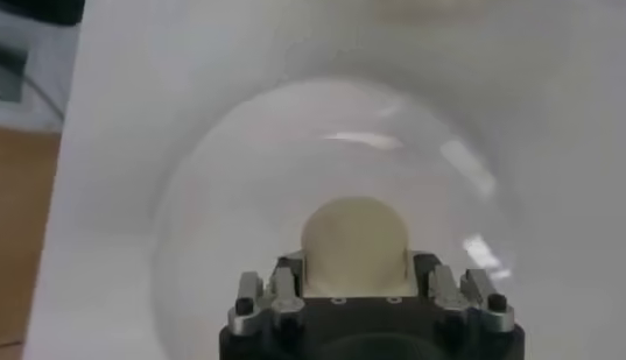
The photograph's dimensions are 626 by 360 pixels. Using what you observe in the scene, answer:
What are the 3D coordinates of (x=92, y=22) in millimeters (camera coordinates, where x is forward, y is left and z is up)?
(323, 178, 128)

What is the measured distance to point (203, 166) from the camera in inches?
12.67

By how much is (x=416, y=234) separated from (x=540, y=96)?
19.0 centimetres

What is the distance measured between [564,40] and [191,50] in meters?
0.36

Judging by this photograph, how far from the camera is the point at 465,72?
0.36m

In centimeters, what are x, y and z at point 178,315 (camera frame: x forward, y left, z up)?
(32.7, 10.9, -11.1)

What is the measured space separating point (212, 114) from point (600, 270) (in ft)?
1.36

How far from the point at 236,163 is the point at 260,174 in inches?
0.87

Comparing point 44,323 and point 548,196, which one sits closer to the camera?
point 44,323

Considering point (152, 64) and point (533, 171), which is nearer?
point (152, 64)

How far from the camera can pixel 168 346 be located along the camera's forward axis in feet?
1.06

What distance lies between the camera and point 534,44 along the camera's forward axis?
0.37 metres

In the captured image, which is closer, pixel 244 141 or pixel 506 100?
pixel 244 141

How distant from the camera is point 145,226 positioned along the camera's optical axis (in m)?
0.33

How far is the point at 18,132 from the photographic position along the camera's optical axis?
1010 mm

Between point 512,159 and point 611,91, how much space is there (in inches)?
5.41

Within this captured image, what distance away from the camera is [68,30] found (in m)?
0.78

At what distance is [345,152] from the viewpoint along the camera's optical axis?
1.117 feet

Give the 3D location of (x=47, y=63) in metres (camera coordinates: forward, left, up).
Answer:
(0.791, 0.522, 0.230)

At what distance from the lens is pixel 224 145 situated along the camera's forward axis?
32.1 centimetres

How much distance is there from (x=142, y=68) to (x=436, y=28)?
26.5 centimetres
